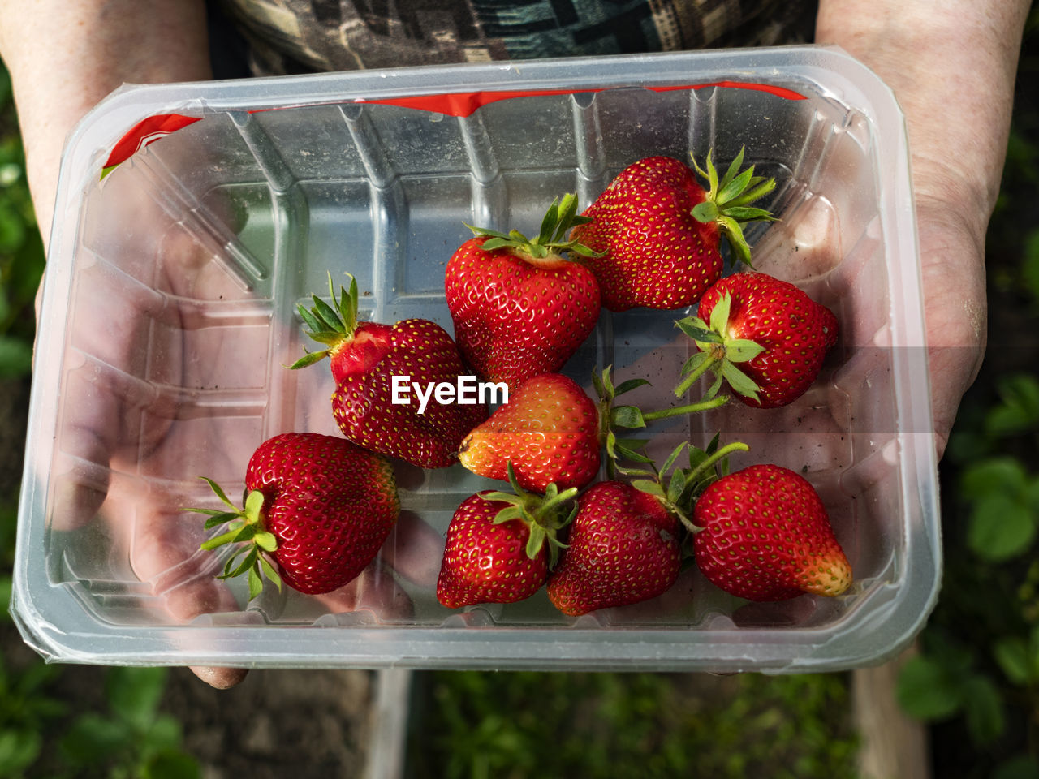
Is the strawberry at x=307, y=512 more distant from the camera than 10 centimetres? yes
Could you check which is nearer to the camera, the point at x=680, y=655 or the point at x=62, y=108? the point at x=680, y=655
What's the distance from my viewpoint to the strawberry with pale tip at x=560, y=432, in cm? Spell it out. twenty-nine centimetres
Camera-to-point at x=485, y=51 range, in cm? Spell it out. thirty-three centimetres
Find the distance between the point at x=998, y=89 and the camera. (in cm) Spell it out. thirty-three centimetres
For the log: distance between the strawberry at x=307, y=512 and the strawberry with pale tip at x=560, y=432, in cm? Spell it out. six centimetres
How far is the point at x=485, y=51 to the point at x=62, y=108, in cm? Spell it out. twelve centimetres
